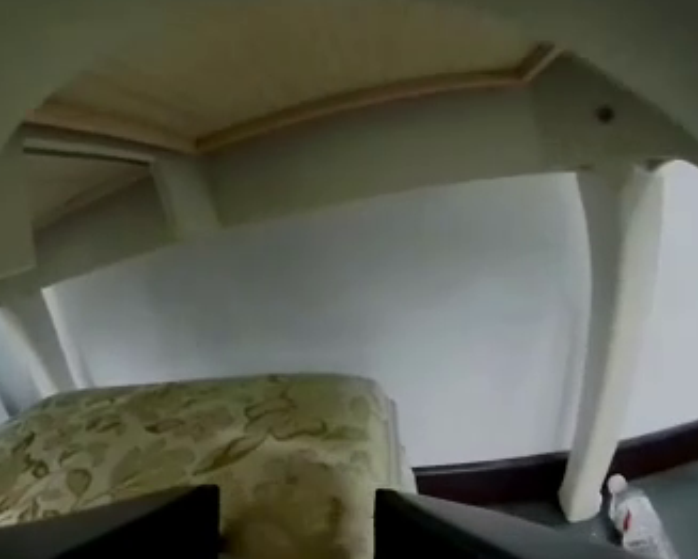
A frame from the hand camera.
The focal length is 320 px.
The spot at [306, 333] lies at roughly 46.8 centimetres from the camera.
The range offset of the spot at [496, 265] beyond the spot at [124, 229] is 7.4 centimetres.
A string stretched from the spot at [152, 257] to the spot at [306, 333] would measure 27.9 centimetres.
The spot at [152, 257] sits 46.3 centimetres from the camera.
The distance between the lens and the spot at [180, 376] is 50.8 centimetres.
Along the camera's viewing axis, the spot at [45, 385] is 43.4 centimetres out.
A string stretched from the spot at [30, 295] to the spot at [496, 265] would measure 75.1 centimetres.
